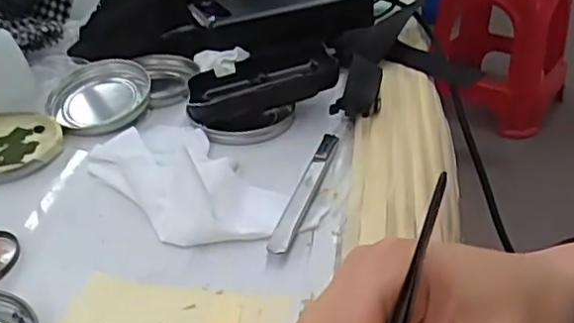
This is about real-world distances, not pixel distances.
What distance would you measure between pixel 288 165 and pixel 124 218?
0.11 meters

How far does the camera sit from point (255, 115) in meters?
0.46

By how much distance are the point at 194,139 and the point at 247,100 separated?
0.05 metres

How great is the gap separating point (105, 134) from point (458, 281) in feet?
1.03

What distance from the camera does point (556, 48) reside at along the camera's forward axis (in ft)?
6.29

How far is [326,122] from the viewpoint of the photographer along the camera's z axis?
0.45 meters

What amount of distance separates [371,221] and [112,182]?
6.41 inches

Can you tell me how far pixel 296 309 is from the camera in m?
0.31

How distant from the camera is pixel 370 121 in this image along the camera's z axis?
1.416 ft

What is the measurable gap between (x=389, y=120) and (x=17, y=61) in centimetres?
27.9

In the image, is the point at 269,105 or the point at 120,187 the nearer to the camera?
the point at 120,187

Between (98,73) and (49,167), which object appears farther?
(98,73)

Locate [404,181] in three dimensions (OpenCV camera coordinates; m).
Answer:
(0.073, 0.013, 0.390)

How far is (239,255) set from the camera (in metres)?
0.34

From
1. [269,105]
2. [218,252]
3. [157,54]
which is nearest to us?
[218,252]

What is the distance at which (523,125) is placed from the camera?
194.8cm

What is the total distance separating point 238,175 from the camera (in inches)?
15.66

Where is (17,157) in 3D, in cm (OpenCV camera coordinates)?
(-18.5, -0.3, 42.5)

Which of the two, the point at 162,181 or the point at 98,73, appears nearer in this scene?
the point at 162,181

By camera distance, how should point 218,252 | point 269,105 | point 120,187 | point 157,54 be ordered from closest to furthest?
1. point 218,252
2. point 120,187
3. point 269,105
4. point 157,54

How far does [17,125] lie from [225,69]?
159mm

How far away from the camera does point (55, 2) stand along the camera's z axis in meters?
0.61

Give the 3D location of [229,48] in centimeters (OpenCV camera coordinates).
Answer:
(-4.8, -9.3, 51.8)
